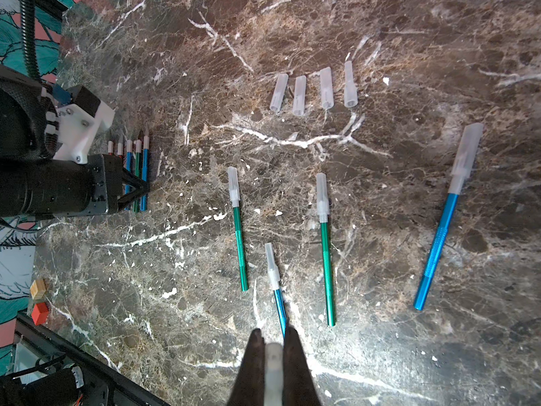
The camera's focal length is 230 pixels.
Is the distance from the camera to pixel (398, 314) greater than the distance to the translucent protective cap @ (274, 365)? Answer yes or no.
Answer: yes
